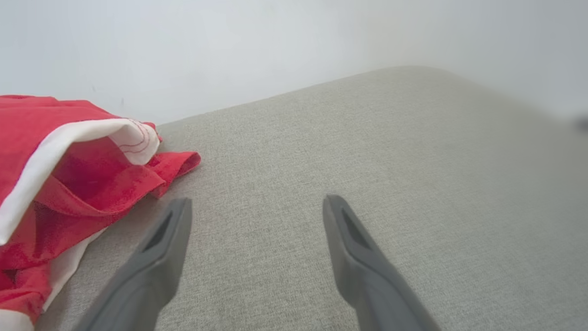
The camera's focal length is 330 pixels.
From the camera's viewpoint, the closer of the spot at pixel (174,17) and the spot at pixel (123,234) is the spot at pixel (123,234).
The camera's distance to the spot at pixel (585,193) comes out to 213 mm.
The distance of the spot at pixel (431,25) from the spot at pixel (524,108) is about 350 mm.
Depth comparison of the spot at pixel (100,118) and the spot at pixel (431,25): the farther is the spot at pixel (431,25).
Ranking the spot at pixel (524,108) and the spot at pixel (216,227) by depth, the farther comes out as the spot at pixel (524,108).
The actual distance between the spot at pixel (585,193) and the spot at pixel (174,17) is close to 541 mm.
